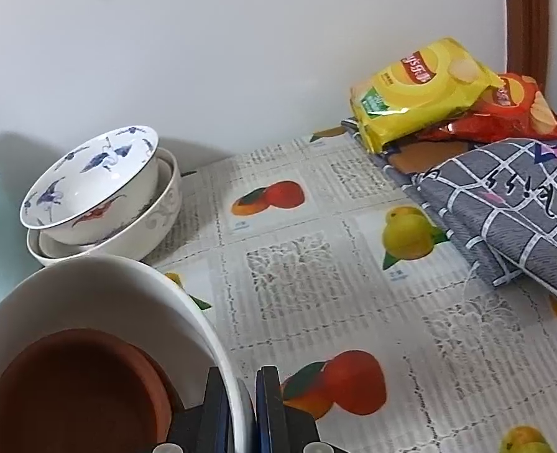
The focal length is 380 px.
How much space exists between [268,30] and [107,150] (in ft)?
0.848

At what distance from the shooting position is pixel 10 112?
40.4cm

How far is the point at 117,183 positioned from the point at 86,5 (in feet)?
0.780

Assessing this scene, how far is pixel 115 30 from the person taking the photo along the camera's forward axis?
0.395 metres

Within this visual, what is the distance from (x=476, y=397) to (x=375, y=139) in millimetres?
302

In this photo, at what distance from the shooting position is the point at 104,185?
18.12 inches

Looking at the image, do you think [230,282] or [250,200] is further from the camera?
[250,200]

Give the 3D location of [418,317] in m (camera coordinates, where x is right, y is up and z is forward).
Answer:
(0.115, -0.070, 0.290)

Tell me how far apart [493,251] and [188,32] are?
1.350 feet

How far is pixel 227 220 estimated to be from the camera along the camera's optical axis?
0.420m

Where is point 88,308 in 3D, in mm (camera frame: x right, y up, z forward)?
(-72, -30, 131)

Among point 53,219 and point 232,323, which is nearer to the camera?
point 232,323

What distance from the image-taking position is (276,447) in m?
0.076

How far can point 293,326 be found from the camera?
30.8 centimetres

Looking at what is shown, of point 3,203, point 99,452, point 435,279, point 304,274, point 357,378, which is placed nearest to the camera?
point 99,452

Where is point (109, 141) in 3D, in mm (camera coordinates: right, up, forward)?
(-213, 115, 451)

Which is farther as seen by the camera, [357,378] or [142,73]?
[142,73]

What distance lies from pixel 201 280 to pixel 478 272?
0.257m

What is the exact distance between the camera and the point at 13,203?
406 mm

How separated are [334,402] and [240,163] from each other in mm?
347

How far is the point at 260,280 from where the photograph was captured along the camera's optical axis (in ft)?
1.143

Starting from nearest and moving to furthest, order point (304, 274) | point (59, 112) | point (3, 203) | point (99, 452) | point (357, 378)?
point (99, 452) → point (357, 378) → point (304, 274) → point (3, 203) → point (59, 112)

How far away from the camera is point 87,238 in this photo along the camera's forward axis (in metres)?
0.351
